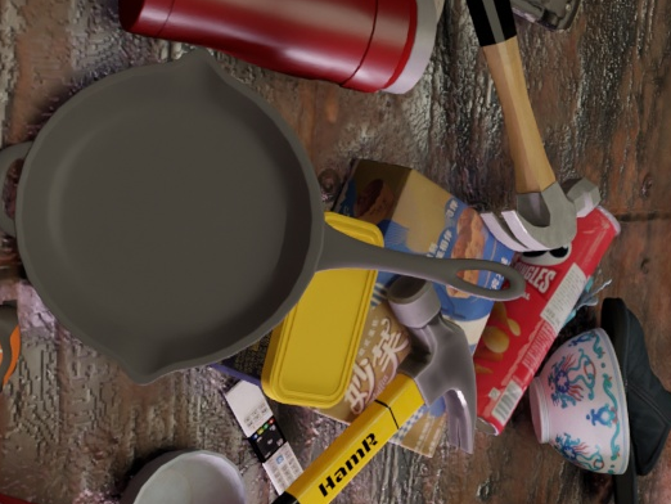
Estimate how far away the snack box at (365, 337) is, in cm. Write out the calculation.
Edges: (432, 180), (340, 422)
Actual size parallel to the image plane ≈ 21.2 cm
Apparent size = √((432 - 340)² + (422 - 180)²) = 259 px
Focal length ≈ 1180 px
Depth = focal length · actual size / apparent size = 1180 · 21.2 / 259 = 96.6 cm
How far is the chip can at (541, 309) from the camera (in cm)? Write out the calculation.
Edges: (602, 207), (481, 421)
Actual size parallel to the image plane ≈ 22.8 cm
Apparent size = √((602 - 481)² + (421 - 207)²) = 246 px
Depth = focal length · actual size / apparent size = 1180 · 22.8 / 246 = 109.4 cm
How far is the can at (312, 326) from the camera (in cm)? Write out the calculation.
Edges: (370, 222), (288, 404)
Actual size parallel to the image plane ≈ 14.5 cm
Apparent size = √((370 - 288)² + (404 - 222)²) = 200 px
Depth = focal length · actual size / apparent size = 1180 · 14.5 / 200 = 85.5 cm
